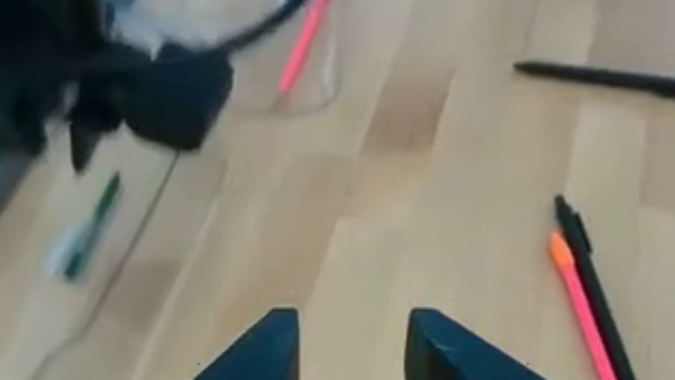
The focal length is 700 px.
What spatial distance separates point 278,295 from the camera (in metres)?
0.444

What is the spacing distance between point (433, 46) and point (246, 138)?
0.166 metres

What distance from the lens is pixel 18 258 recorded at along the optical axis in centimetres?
47.1

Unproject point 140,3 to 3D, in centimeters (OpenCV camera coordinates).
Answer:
(-17.4, -16.4, 61.1)

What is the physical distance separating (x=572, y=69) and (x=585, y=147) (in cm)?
6.9

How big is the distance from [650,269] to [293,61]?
299mm

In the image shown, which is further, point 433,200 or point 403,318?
point 433,200

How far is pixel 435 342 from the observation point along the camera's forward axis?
9.2 centimetres

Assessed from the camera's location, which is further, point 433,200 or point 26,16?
point 433,200

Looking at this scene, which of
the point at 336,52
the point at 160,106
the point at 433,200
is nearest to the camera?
the point at 160,106

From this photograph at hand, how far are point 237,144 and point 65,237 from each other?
0.459ft

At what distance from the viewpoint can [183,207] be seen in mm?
487

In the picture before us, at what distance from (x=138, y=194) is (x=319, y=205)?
13.1 cm

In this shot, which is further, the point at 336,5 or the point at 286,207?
the point at 336,5

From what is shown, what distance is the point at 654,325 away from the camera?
0.419 metres

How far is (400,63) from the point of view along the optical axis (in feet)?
1.812

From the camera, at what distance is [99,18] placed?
0.333 m

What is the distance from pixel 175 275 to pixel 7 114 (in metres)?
0.197

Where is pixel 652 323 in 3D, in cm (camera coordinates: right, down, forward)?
(18.6, 7.9, 42.0)

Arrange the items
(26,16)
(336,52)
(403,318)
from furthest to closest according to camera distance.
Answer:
(336,52)
(403,318)
(26,16)

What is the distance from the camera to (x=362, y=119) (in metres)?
0.522

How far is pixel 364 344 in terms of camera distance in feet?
1.383

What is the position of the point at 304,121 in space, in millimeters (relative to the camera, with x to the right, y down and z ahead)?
(-26, -51, 524)
